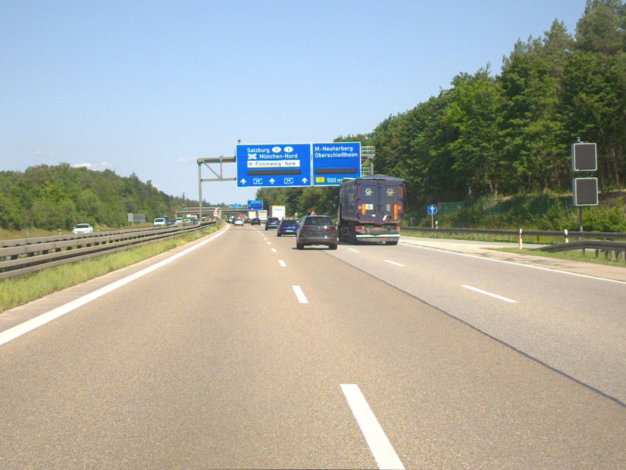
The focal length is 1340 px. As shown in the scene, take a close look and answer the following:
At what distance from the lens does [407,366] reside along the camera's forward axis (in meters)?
13.6

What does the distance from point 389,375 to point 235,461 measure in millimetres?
4550

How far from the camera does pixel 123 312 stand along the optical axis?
20.6 metres

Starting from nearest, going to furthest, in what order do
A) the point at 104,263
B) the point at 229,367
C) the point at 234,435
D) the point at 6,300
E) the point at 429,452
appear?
the point at 429,452
the point at 234,435
the point at 229,367
the point at 6,300
the point at 104,263

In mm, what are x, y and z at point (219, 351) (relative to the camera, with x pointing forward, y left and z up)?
(14887, 1037, -1283)

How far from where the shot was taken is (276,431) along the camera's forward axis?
9.34m

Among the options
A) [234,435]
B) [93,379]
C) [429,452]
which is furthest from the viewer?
[93,379]

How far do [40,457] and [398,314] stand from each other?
12439 millimetres

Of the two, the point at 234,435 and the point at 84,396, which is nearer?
the point at 234,435

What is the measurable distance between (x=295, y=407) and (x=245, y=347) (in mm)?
4850

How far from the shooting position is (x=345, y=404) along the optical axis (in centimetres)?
1078

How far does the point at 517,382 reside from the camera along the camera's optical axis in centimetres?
1229

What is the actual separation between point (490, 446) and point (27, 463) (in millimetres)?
2989

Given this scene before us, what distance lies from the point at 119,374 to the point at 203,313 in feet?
26.1

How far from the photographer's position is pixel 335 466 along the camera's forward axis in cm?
813

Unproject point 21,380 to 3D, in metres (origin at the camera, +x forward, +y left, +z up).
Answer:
(12.23, 2.66, -1.32)

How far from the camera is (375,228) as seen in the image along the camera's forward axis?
72852mm

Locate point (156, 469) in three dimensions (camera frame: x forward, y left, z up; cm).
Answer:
(795, 93, -138)

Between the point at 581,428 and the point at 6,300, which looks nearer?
the point at 581,428

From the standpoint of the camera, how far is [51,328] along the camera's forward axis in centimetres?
1779

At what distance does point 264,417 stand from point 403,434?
4.14ft

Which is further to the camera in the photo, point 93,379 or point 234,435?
point 93,379

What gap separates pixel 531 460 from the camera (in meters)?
8.41
